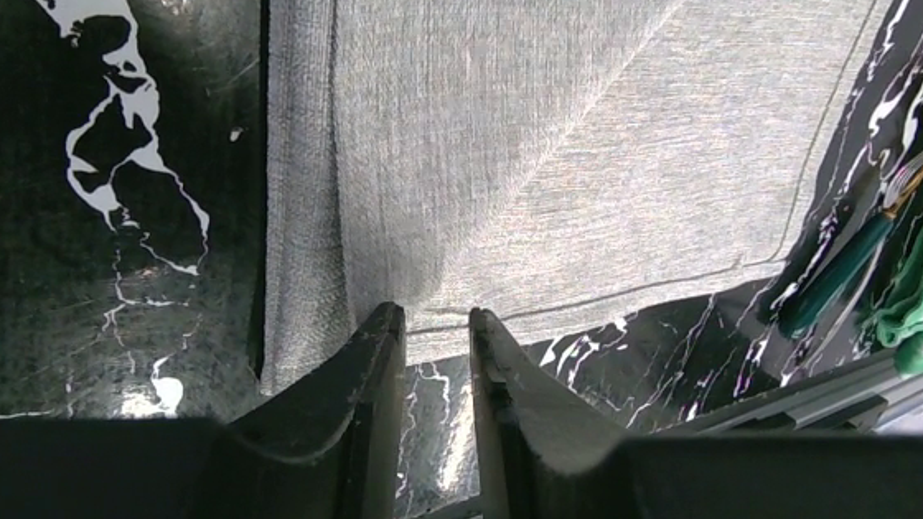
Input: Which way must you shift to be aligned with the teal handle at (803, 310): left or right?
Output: right
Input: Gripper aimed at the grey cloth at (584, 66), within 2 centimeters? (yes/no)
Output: no
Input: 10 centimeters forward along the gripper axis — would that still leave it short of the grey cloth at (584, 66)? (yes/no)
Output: no
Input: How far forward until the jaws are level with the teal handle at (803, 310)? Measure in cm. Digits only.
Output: 11.5
